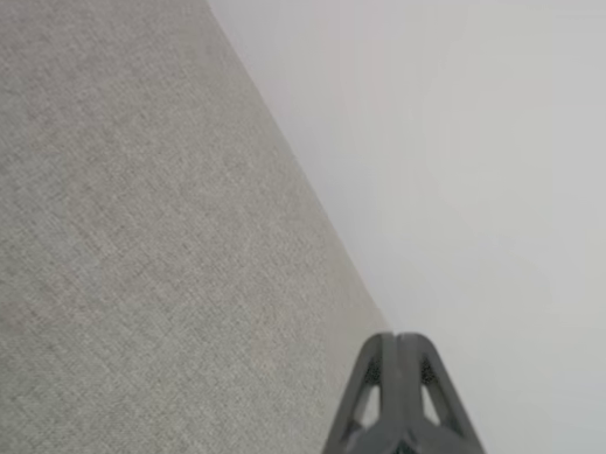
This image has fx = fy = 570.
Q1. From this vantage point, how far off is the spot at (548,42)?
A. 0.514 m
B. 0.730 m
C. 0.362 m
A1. A. 0.514 m

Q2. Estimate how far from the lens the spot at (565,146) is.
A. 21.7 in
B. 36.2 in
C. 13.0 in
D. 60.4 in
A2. A. 21.7 in

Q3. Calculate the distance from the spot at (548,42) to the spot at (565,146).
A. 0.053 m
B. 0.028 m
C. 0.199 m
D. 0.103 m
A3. D. 0.103 m

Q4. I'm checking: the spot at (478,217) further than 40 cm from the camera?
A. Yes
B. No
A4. A. Yes

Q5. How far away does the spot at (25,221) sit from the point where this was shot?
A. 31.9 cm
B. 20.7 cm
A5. B. 20.7 cm

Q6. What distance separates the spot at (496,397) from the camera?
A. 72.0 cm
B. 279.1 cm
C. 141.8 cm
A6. A. 72.0 cm

